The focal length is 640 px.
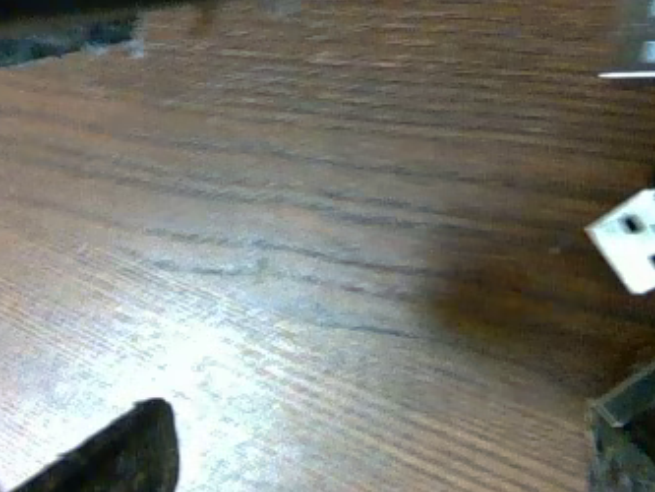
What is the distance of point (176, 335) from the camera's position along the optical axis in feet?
0.470

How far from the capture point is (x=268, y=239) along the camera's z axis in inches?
4.90

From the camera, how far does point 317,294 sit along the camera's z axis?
0.121 m

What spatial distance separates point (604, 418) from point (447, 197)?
0.040 meters

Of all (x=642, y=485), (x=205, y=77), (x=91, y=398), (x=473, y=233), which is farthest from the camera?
(x=91, y=398)

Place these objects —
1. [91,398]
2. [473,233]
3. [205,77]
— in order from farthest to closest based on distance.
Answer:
[91,398]
[205,77]
[473,233]

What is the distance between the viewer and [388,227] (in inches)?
4.32

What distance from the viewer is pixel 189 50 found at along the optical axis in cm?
12.7

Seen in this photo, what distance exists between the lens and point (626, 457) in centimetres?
8.0

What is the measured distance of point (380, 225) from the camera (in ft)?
0.363

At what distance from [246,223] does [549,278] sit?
59 mm

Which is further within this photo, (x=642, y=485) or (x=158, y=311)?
(x=158, y=311)

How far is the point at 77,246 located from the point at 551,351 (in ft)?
0.364

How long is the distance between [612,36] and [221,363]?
0.097 meters

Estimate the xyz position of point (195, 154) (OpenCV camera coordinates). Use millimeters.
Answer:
(-26, -19, 131)

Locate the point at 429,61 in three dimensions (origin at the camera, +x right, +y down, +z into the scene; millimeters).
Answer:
(17, -30, 100)

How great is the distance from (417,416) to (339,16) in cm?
7.1

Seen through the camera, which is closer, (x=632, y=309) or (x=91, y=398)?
(x=632, y=309)

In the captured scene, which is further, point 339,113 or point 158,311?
point 158,311

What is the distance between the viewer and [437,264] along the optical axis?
0.106 m

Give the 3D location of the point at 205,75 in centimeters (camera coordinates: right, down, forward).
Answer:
(-2.4, -3.3, 12.6)

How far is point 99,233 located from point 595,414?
4.40 inches

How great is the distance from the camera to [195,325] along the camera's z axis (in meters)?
0.140
